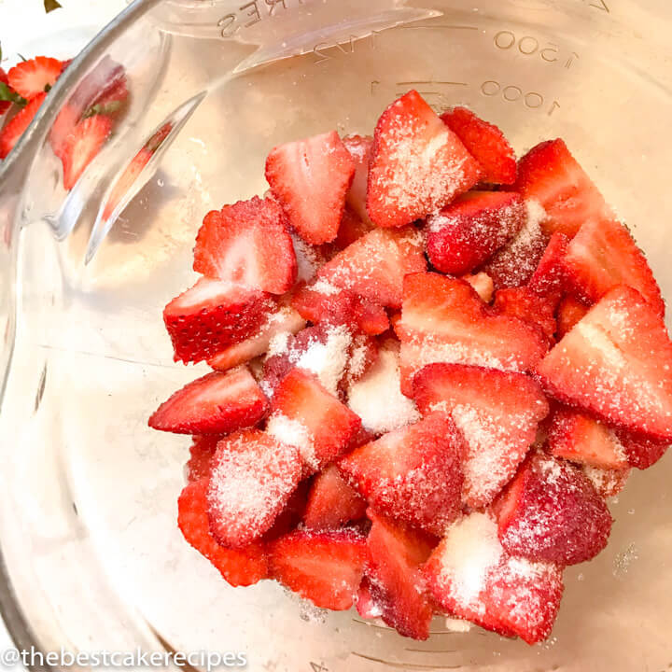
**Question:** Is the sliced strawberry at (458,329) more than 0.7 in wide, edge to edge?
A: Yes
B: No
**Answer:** A: Yes

